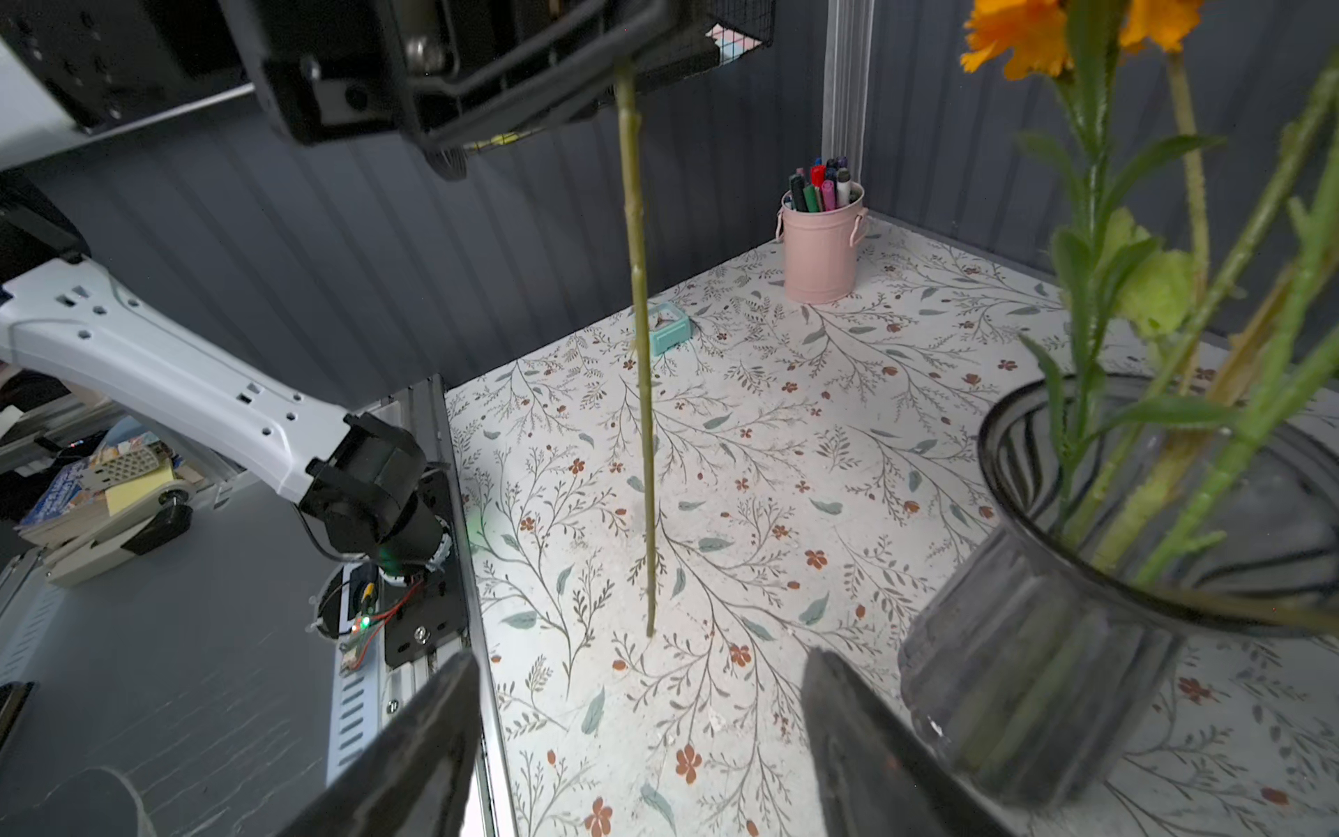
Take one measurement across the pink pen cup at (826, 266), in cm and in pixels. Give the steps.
Physical size ≈ 11.0 cm
Edges: (820, 212), (830, 301)
Size in pixels = √((830 − 820)² + (301 − 212)²) = 90 px
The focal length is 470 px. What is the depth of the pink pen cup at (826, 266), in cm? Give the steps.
Depth = focal length × physical size / size in pixels = 470 × 11.0 / 90 = 57.4 cm
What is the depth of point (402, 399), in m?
0.688
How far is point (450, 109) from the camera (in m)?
0.123
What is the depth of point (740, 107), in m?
0.696
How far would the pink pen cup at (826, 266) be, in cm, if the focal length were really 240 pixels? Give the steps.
Depth = focal length × physical size / size in pixels = 240 × 11.0 / 90 = 29.3 cm
